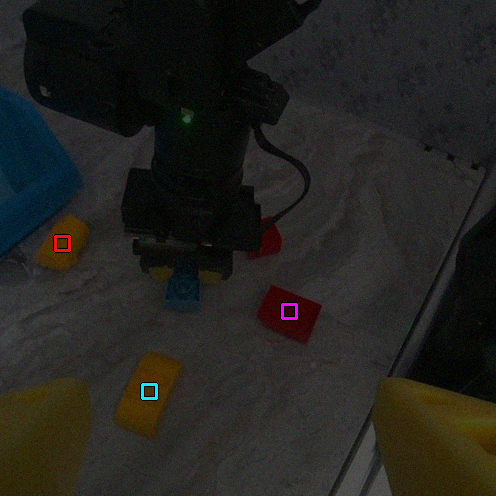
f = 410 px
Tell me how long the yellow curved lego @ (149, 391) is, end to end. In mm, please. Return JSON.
{"estimate_mm": 61}
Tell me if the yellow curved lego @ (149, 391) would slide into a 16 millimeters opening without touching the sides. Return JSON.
{"estimate": false}
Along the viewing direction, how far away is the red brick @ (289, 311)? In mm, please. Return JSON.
{"estimate_mm": 342}
